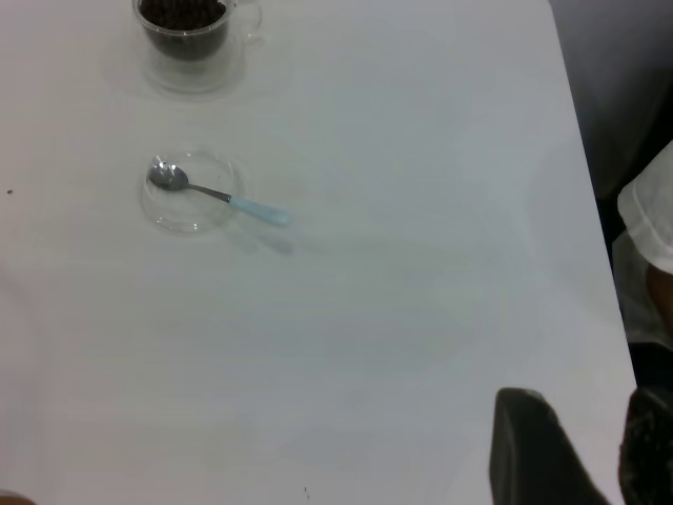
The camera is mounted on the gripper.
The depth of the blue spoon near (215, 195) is 55.8 cm.
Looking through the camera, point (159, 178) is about 55.5 cm away.
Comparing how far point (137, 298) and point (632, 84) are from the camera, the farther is point (632, 84).
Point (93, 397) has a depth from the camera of 46.3 cm.
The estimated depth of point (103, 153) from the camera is 57.3 cm.
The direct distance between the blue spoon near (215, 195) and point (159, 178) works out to 5.0 cm.
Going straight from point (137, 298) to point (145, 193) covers 10.2 cm.
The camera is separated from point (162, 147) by 58.2 cm.
